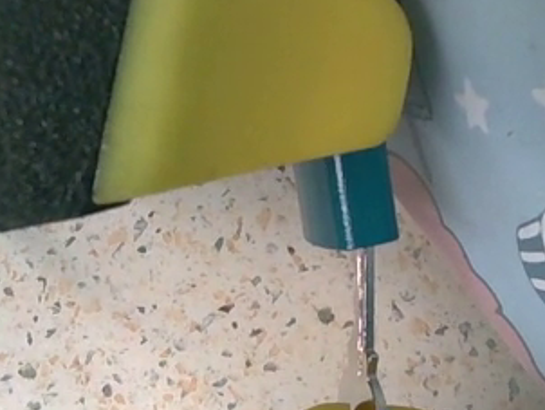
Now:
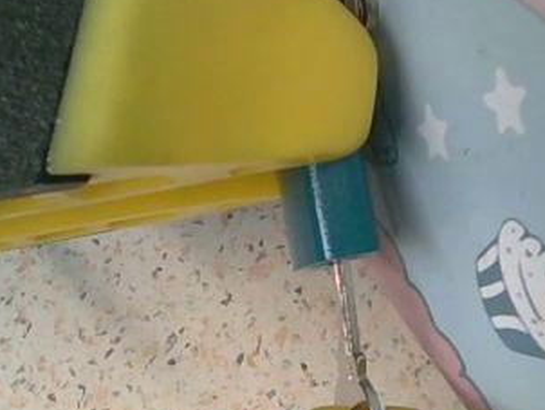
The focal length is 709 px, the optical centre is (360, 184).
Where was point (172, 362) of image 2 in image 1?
[142, 249]
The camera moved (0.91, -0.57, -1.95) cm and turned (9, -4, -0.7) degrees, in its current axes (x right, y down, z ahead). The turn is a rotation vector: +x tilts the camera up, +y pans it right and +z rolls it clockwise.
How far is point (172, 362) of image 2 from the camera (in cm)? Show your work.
In image 1: (142, 249)
Lens distortion: small
Corrected for the turn = (142, 249) rotated by (-9, 4, 0.7) degrees = (189, 359)
Shift in x = 189 - 172 = 17 px
Pixels from centre = 189 - 360 = -171 px
Depth = (focal length × move right - pixels from centre × move ahead) / shift = (709 × 0.91 - (-171) × (-1.95)) / 17 = (645.19 - 333.45) / 17 = 311.74 / 17 = 18.3 cm
